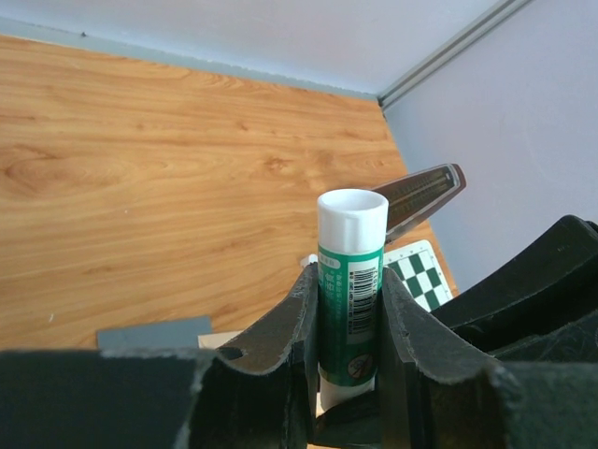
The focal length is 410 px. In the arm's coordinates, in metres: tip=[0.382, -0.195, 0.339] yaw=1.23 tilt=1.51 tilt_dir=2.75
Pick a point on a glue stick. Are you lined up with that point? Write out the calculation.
Glue stick: at (352, 210)
Where the gripper would land if it went straight down: (102, 402)
Gap right in the picture ≈ -0.032 m (as if seen from straight overhead; perspective puts the point's pixel right of the landing spot)
Gap up in the picture ≈ -0.007 m (as if seen from straight overhead; perspective puts the point's pixel above the landing spot)
Picture right, in the arm's axes = (cos(yaw), sin(yaw)) = (cos(1.23), sin(1.23)) = (0.334, 0.942)
Picture up, in the arm's axes = (-sin(yaw), cos(yaw)) = (-0.942, 0.334)
Move = gap right · picture right + gap up · picture up = -0.032 · (0.334, 0.942) + (-0.007) · (-0.942, 0.334) = (-0.004, -0.032) m
Goal = tip + move = (0.382, -0.195) + (-0.004, -0.032) = (0.378, -0.227) m
Length of the move = √((-0.004)² + (-0.032)²) = 0.032 m
Lined up (within 0.02 m)? 0.032 ≥ 0.02, so no
